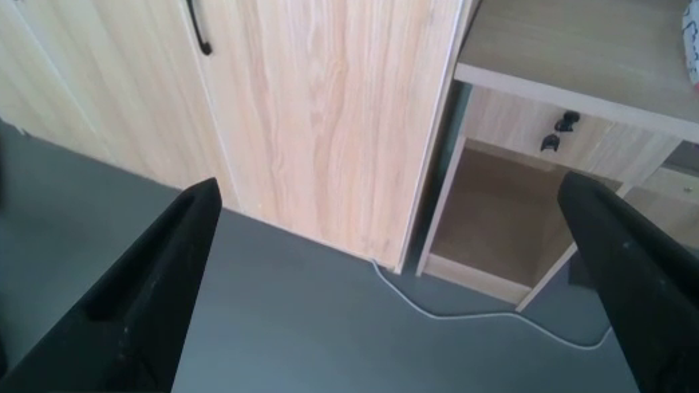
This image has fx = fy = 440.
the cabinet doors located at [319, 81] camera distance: 703 mm
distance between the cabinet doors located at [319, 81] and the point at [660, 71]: 478 mm
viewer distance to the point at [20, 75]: 1031 mm
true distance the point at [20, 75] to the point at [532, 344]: 1364 mm
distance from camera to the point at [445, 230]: 1072 mm
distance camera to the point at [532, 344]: 1044 mm
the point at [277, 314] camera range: 1073 mm
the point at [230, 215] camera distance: 1238 mm
